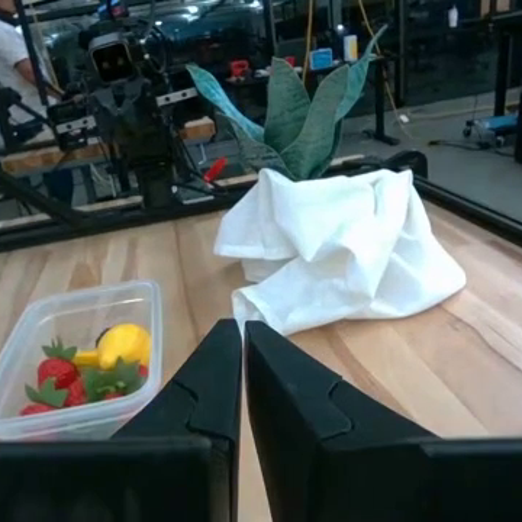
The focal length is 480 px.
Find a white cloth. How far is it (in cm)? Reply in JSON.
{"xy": [331, 239], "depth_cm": 39.7}
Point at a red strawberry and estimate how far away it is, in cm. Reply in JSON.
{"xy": [57, 369], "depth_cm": 35.6}
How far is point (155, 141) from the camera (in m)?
0.679
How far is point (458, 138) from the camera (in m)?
3.886
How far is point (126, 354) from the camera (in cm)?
35.0
